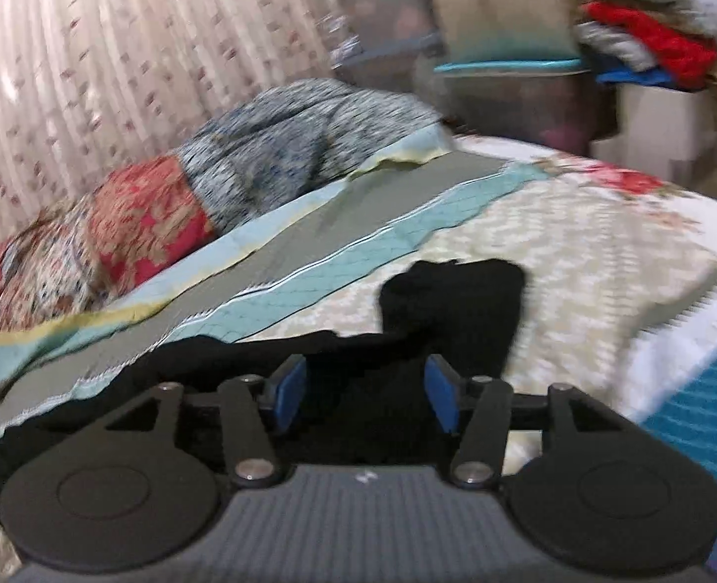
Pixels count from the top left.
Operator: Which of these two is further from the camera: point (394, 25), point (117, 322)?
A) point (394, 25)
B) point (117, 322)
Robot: A) point (394, 25)
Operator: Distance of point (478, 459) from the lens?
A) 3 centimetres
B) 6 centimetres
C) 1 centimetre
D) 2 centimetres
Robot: B) 6 centimetres
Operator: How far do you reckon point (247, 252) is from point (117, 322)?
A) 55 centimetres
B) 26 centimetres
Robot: B) 26 centimetres
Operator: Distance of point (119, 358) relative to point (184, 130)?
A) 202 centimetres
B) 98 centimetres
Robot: B) 98 centimetres
